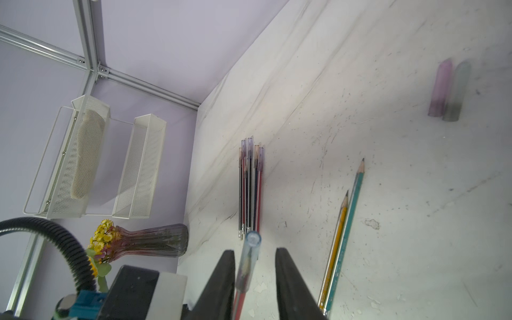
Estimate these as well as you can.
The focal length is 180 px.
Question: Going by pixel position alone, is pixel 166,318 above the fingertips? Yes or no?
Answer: No.

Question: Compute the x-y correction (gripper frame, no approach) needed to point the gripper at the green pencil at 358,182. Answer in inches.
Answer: 4.7 in right; 1.2 in down.

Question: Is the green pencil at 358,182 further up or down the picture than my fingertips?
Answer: Up.

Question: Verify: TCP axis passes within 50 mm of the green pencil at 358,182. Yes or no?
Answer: no

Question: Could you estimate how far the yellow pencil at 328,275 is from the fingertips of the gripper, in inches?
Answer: roughly 6.8 in

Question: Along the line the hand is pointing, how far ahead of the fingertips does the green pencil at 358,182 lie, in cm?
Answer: 11.1 cm forward.

